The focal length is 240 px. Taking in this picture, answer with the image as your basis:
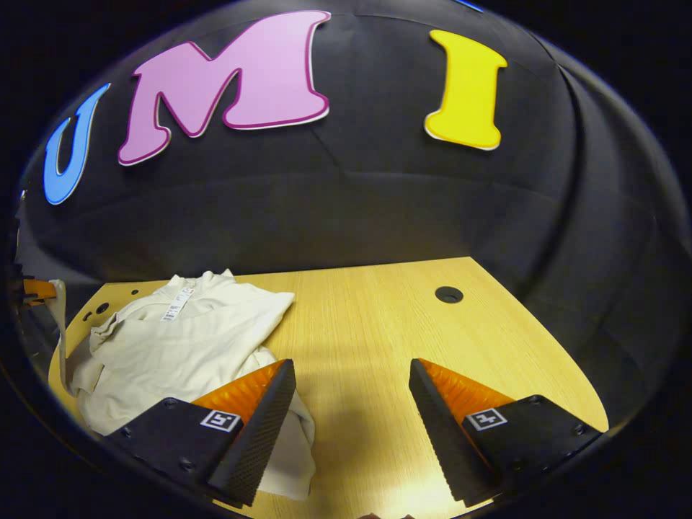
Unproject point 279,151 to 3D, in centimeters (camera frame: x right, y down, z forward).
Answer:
(-9.7, -18.1, 29.4)

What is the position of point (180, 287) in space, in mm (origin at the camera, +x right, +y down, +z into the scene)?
(-361, 68, 405)

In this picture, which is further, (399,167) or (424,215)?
(424,215)

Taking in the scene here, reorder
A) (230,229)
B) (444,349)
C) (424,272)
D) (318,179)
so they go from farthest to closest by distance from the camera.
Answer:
(424,272) > (230,229) > (318,179) > (444,349)

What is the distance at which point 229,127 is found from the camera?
248 millimetres

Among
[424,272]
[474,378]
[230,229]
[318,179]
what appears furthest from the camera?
[424,272]

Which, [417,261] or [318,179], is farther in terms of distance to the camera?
[417,261]

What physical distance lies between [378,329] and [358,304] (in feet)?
0.226

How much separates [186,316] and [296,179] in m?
0.332

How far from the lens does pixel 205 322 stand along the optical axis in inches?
12.66

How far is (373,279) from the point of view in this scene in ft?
1.451

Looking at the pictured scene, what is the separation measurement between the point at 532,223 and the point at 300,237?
535mm

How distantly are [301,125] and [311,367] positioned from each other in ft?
1.237

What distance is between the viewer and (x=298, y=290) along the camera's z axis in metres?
0.424

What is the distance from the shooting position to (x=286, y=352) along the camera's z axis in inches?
11.48

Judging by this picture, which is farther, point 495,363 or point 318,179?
point 318,179

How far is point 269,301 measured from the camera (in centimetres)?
37.0

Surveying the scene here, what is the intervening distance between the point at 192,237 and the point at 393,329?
410 millimetres

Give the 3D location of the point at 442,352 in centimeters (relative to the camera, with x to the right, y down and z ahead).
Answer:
(13.2, 14.3, 27.1)

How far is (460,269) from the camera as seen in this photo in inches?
17.86

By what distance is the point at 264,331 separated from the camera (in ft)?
0.967

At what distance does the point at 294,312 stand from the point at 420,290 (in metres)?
0.229

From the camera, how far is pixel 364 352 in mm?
286
